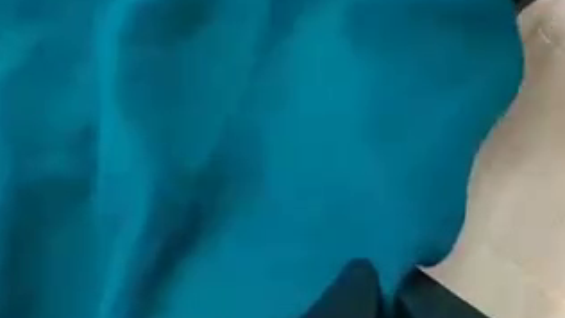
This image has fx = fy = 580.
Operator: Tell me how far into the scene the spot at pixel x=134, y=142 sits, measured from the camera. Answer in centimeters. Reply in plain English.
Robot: The spot at pixel x=134, y=142 is at a depth of 19.2 centimeters.
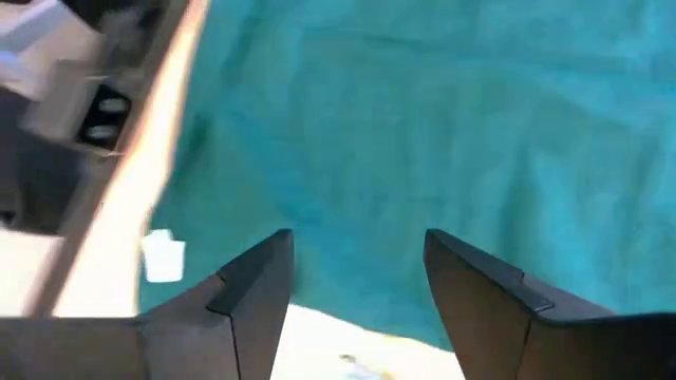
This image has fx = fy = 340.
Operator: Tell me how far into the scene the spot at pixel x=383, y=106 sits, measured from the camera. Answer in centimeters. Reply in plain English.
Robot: The spot at pixel x=383, y=106 is at a depth of 24.1 centimeters.
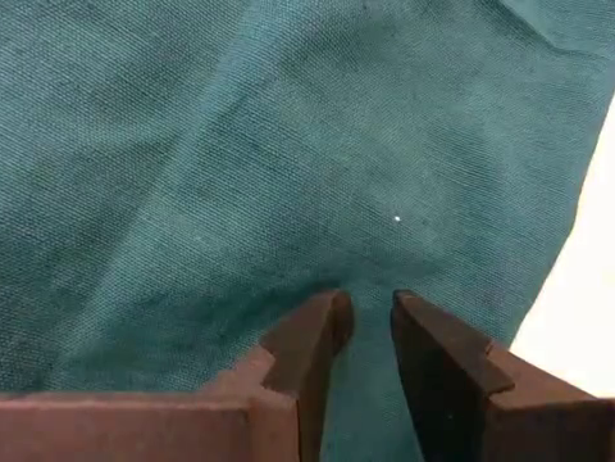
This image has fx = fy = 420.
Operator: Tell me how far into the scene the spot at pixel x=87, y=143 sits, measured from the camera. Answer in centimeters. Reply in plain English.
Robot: The spot at pixel x=87, y=143 is at a depth of 10.0 centimeters.
